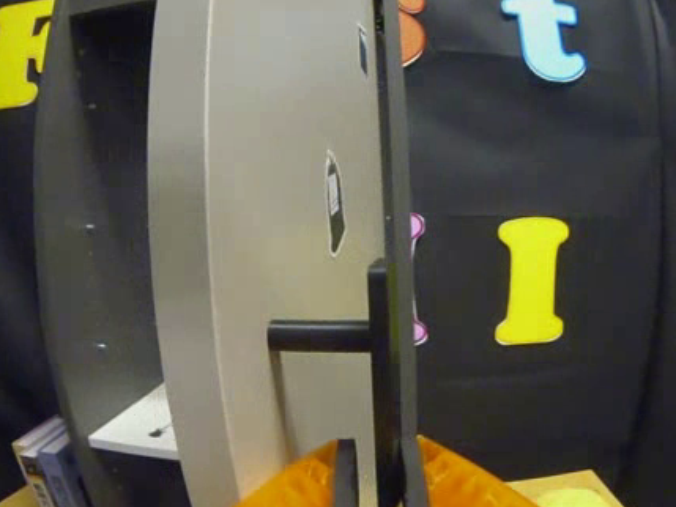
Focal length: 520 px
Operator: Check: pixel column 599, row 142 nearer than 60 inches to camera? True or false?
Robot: True
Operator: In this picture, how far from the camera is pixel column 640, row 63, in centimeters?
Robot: 93.3 centimeters
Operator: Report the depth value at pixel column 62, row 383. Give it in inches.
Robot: 16.4 inches
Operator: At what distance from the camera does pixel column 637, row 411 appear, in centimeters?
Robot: 103.0 centimeters
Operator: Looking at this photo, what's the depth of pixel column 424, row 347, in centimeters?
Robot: 102.1 centimeters
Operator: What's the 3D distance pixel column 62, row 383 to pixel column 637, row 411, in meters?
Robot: 1.198 meters
